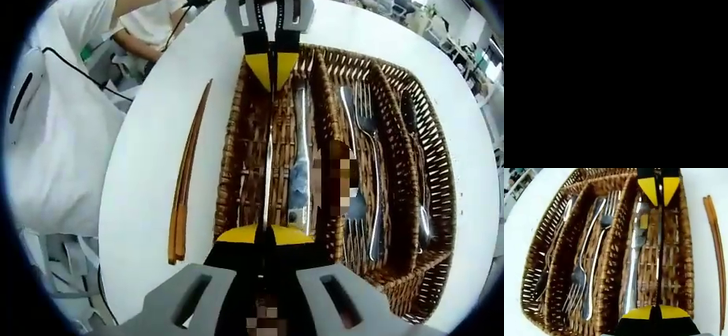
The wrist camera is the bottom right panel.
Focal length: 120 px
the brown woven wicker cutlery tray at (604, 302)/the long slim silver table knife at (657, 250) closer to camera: The brown woven wicker cutlery tray
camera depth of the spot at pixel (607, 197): 0.215 m
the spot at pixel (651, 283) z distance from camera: 0.141 m
